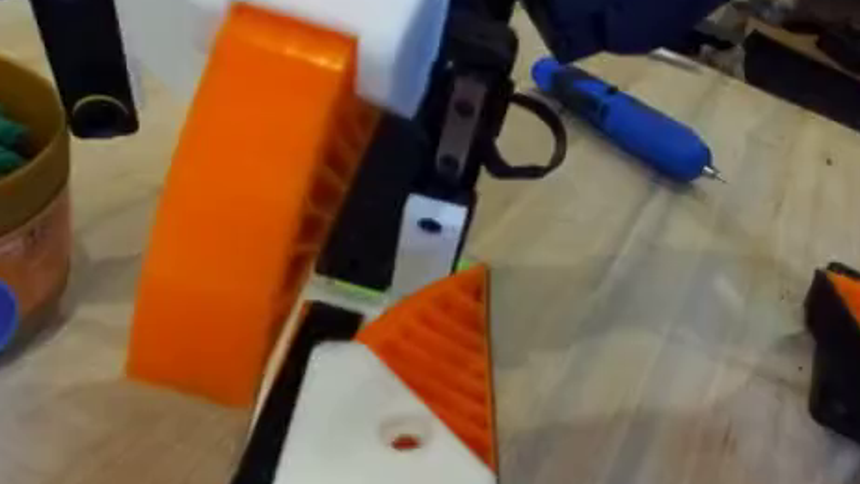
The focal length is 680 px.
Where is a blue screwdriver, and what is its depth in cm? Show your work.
Location: (645, 133)
Opposite edges: (533, 69), (720, 176)
Size in pixels = sqrt((720 - 533)^2 + (176 - 69)^2) = 215 px
Real size ≈ 21.4 cm
Depth = focal length * real size / size in pixels = 680 * 21.4 / 215 = 67.7 cm
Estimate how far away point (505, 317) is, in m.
0.421
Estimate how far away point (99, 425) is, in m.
0.297
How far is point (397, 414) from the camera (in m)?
0.136
